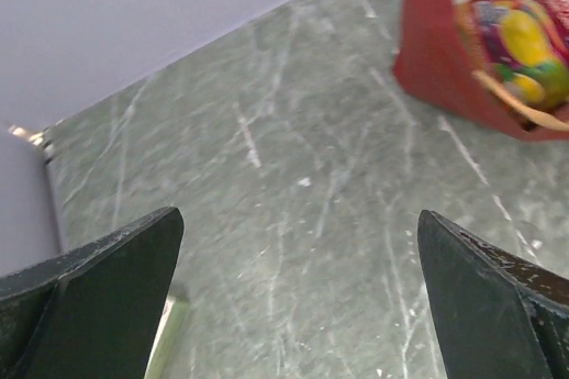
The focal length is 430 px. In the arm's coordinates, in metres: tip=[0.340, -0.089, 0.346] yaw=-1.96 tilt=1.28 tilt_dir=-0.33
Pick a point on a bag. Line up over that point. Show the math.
Bag: pixel (426, 42)
Where the gripper would land: (388, 306)
Offset right in the image ≈ 0.055 m
Offset up in the image ≈ 0.190 m
Image right, in the arm's axes = (cos(yaw), sin(yaw)) = (cos(-1.96), sin(-1.96)) = (-0.379, -0.925)
Image up, in the arm's axes = (-sin(yaw), cos(yaw)) = (0.925, -0.379)
Move = offset right × image right + offset up × image up = 0.055 × (-0.379, -0.925) + 0.190 × (0.925, -0.379) = (0.155, -0.123) m
Goal = tip + move = (0.340, -0.089) + (0.155, -0.123) = (0.495, -0.212) m
Length of the move = √(0.155² + (-0.123)²) = 0.198 m
Lined up already (within 0.02 m)? 0.198 ≥ 0.02, so no
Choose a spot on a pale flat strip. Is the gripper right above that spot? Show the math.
Pale flat strip: pixel (163, 348)
Where the gripper would land: (388, 306)
Offset right in the image ≈ -0.245 m
Offset up in the image ≈ -0.042 m
Image right, in the arm's axes = (cos(yaw), sin(yaw)) = (cos(-1.96), sin(-1.96)) = (-0.379, -0.925)
Image up, in the arm's axes = (-sin(yaw), cos(yaw)) = (0.925, -0.379)
Move = offset right × image right + offset up × image up = -0.245 × (-0.379, -0.925) + (-0.042) × (0.925, -0.379) = (0.054, 0.243) m
Goal = tip + move = (0.340, -0.089) + (0.054, 0.243) = (0.394, 0.154) m
Length of the move = √(0.054² + 0.243²) = 0.249 m
Lined up (within 0.02 m)? 0.249 ≥ 0.02, so no
